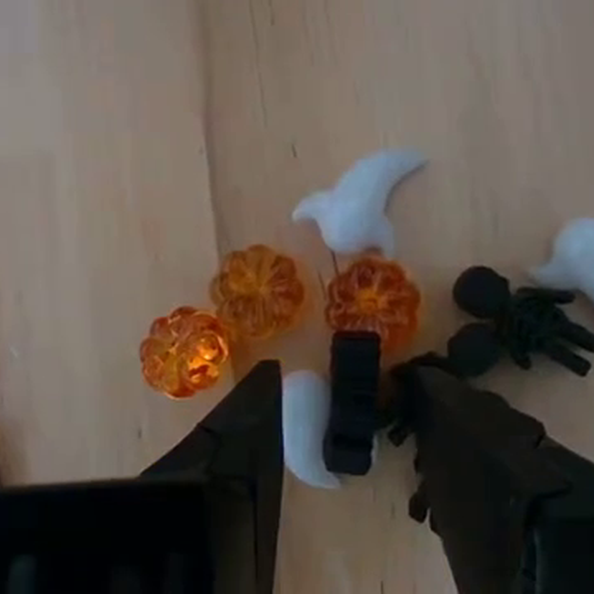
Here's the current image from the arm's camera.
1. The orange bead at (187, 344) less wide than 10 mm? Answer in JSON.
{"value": false}
